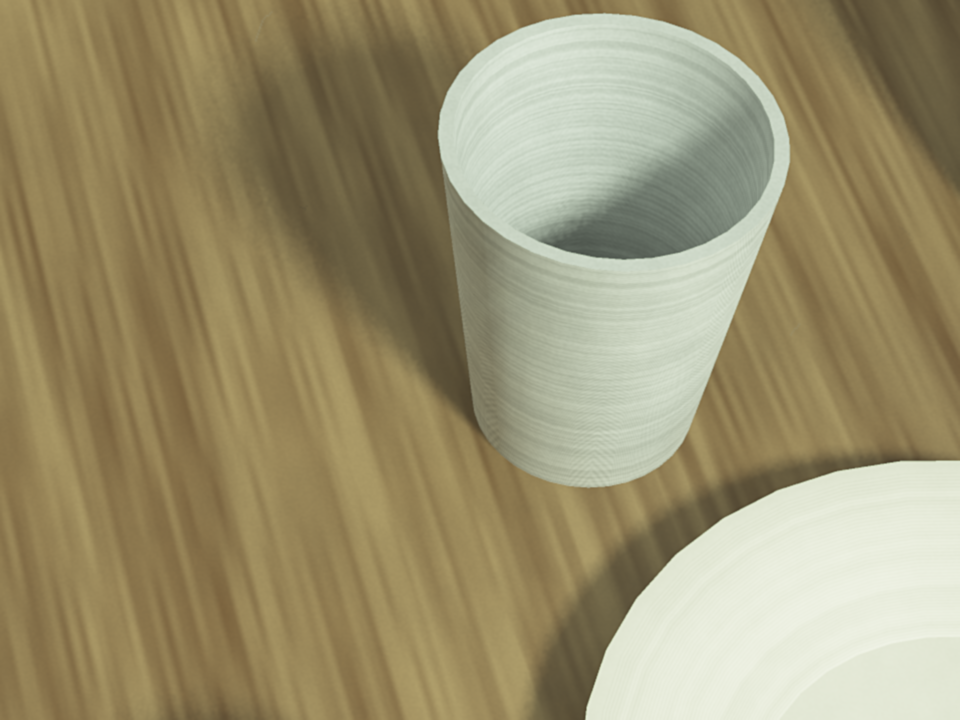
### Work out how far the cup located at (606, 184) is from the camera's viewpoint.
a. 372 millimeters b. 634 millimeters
b. 634 millimeters

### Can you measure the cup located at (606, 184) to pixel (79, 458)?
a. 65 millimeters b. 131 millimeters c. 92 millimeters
b. 131 millimeters

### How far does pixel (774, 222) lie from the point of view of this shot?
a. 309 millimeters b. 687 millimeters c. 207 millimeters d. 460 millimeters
b. 687 millimeters

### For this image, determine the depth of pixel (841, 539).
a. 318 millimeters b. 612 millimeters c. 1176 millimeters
b. 612 millimeters

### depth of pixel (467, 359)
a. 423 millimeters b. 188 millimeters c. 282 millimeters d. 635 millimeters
d. 635 millimeters

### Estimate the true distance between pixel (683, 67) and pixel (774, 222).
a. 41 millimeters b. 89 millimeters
b. 89 millimeters

